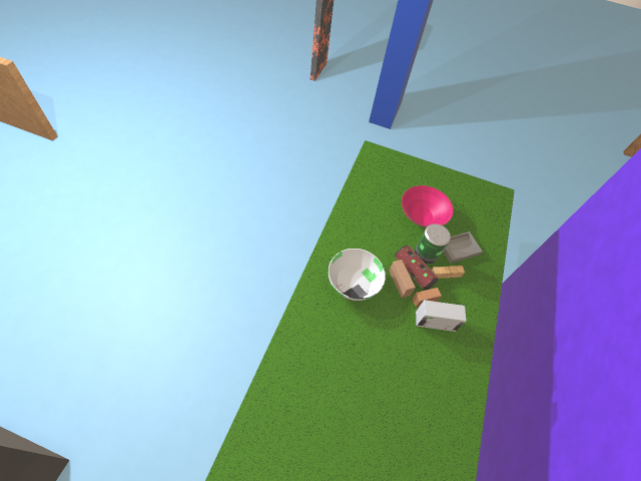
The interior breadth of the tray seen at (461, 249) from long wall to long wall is 0.07 metres.
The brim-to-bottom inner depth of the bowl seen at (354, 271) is 0.05 metres.
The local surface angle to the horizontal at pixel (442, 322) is 88°.
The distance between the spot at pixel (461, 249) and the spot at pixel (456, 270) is 0.11 metres.
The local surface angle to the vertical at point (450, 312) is 90°.
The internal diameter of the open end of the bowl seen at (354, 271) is 0.15 metres.
